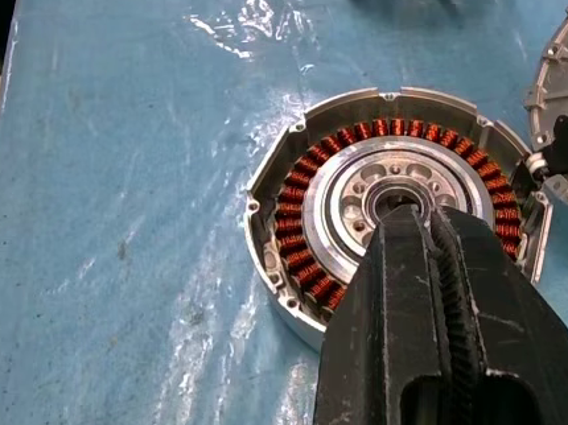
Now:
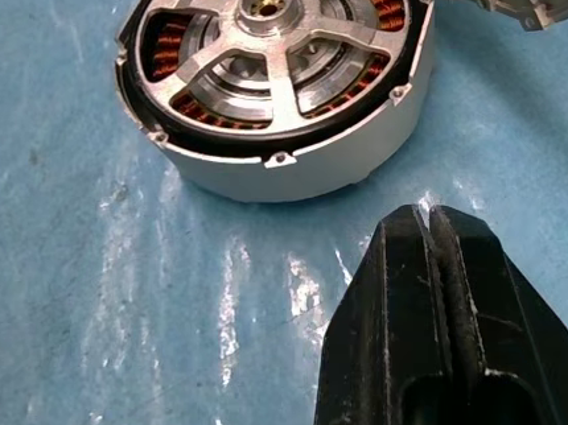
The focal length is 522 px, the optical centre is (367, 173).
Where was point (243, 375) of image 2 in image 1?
out of view
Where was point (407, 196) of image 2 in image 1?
hidden
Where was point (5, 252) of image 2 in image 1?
[73, 346]
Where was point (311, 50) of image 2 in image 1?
hidden
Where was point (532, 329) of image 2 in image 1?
on the gripper
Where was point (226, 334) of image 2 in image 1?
out of view
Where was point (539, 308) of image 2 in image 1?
on the gripper
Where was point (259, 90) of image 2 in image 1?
hidden
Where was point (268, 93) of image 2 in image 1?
hidden
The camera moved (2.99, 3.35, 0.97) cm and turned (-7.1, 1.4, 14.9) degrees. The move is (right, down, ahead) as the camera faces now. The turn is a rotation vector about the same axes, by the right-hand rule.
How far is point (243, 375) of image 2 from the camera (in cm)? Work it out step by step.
Same point in image 1: out of view, so can't triangulate
Estimated depth: about 13.8 cm
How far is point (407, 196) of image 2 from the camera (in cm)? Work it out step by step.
Same point in image 1: hidden, so can't triangulate
Estimated depth: about 15.6 cm
